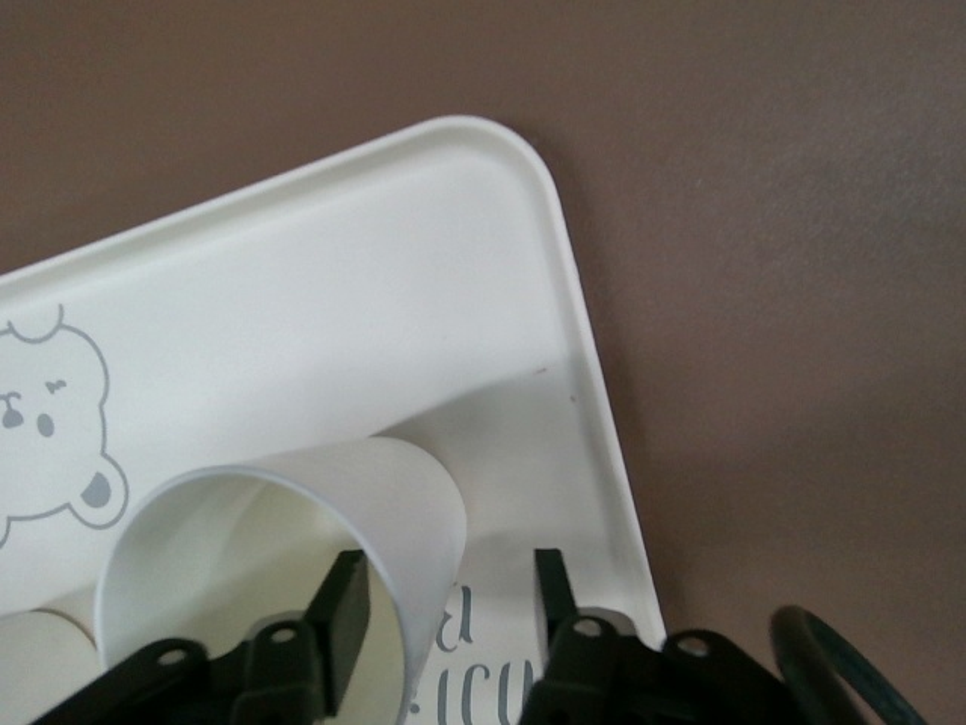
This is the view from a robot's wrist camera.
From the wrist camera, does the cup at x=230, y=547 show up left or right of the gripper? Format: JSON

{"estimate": "left"}

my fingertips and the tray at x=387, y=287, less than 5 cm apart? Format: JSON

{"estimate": false}

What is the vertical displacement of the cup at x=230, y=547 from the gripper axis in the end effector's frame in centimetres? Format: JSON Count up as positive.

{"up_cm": 0.3}

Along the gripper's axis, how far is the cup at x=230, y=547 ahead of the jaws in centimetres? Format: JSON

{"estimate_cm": 1.3}

